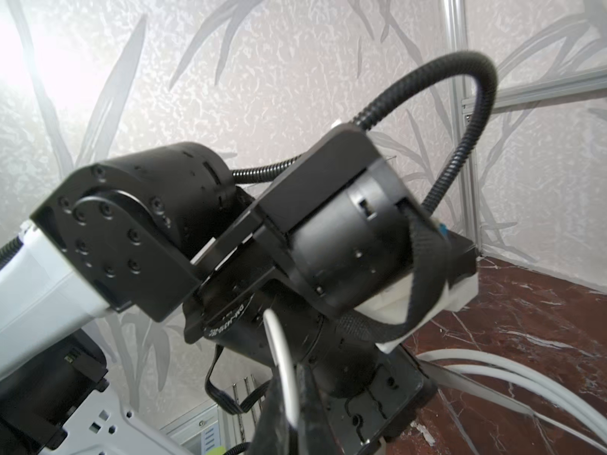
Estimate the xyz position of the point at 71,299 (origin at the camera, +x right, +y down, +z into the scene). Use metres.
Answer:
(-0.118, 0.034, 0.123)

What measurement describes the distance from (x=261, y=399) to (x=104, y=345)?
0.336 m

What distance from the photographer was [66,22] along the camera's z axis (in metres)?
0.376

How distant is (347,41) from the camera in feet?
1.808

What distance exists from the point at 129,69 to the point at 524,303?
2.903 ft

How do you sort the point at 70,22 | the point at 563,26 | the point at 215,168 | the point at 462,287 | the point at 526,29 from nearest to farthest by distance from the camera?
the point at 215,168 < the point at 462,287 < the point at 70,22 < the point at 563,26 < the point at 526,29

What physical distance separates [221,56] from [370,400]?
53.4cm

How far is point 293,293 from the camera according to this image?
5.21 inches

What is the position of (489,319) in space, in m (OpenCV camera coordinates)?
(0.397, 0.185, 0.572)

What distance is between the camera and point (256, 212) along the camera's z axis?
10.6cm

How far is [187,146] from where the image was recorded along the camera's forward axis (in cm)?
14.0

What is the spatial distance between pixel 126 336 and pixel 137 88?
0.444 metres

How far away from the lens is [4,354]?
6.08 inches

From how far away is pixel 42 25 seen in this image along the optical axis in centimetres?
36.7

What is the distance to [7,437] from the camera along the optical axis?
18.3 centimetres

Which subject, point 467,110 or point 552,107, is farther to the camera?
point 467,110

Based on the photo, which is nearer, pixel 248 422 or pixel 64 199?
pixel 64 199
